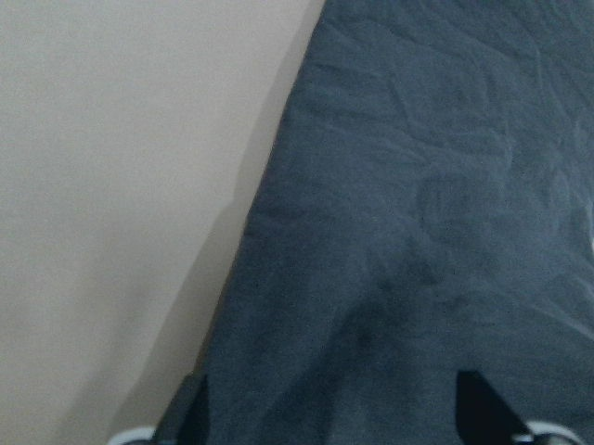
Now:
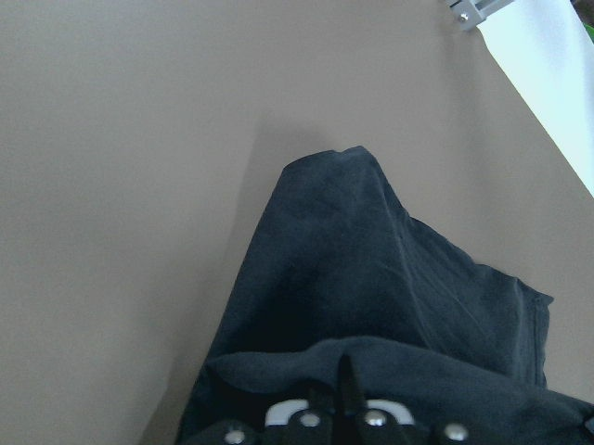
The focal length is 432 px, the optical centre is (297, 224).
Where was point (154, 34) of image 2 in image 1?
out of view
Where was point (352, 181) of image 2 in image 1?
out of view
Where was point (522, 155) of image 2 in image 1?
out of view
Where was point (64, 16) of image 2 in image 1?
out of view
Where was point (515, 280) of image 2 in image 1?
out of view
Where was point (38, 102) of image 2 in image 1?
out of view
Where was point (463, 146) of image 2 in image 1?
out of view
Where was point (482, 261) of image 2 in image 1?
out of view
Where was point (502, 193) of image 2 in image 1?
out of view
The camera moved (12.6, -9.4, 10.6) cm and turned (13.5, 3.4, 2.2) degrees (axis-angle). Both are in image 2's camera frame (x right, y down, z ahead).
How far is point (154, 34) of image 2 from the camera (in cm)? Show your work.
Same point in image 1: out of view, so can't triangulate
Depth ≈ 23.2 cm
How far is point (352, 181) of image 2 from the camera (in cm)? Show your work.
Same point in image 1: out of view, so can't triangulate
Depth ≈ 26.9 cm
